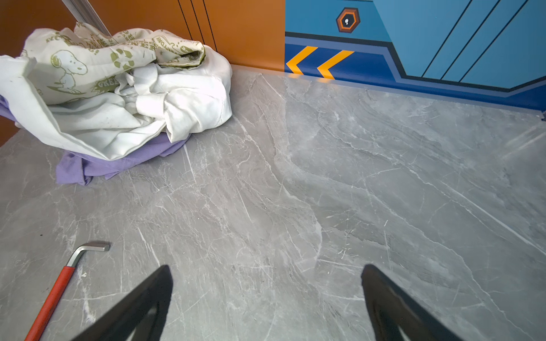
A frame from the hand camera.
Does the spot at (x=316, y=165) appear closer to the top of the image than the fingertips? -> yes
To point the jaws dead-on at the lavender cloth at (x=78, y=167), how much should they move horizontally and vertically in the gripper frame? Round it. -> 35 cm left; 8 cm down
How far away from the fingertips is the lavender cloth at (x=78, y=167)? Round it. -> roughly 44 cm
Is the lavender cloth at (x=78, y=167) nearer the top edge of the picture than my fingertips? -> yes
